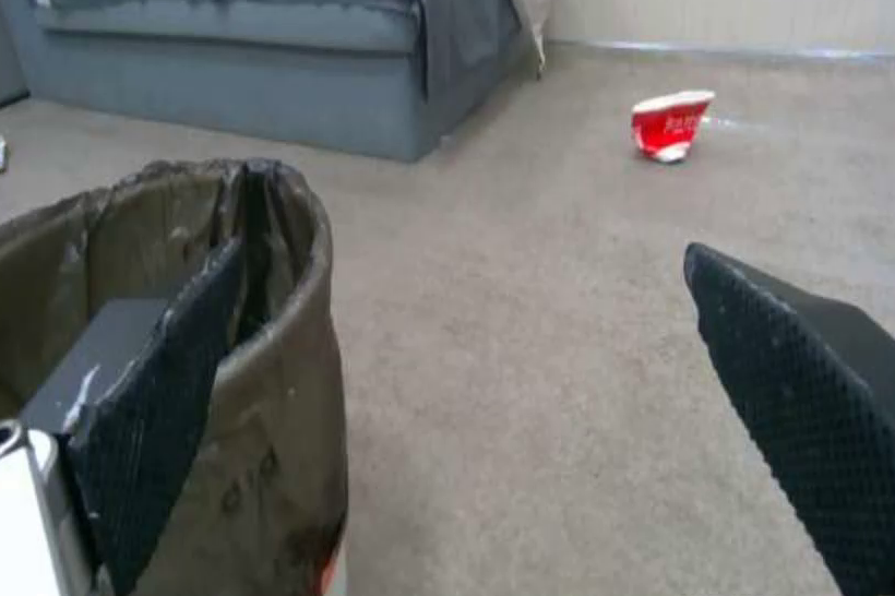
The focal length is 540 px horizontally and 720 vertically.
the red cup seen at x=667, y=120 width, estimated - 117 millimetres.
the red cup seen at x=667, y=120 distance to camera - 932 millimetres.
